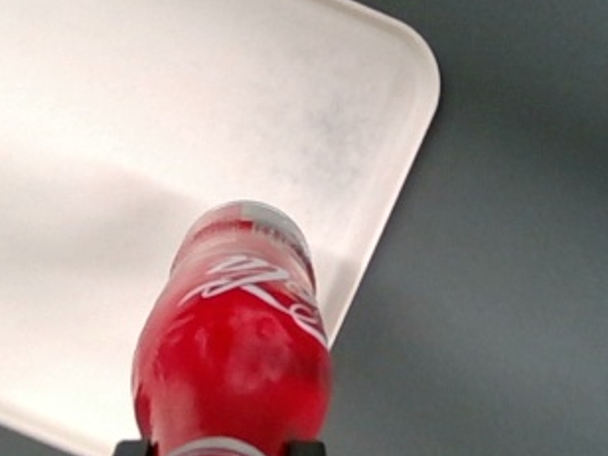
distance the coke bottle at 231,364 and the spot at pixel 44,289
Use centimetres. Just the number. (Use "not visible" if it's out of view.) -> 26.0
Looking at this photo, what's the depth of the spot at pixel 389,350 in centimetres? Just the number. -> 40.3
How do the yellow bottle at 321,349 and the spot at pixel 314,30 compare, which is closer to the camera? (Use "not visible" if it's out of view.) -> not visible
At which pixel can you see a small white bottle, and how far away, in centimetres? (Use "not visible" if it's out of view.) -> not visible
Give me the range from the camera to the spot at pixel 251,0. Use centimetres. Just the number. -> 38.0
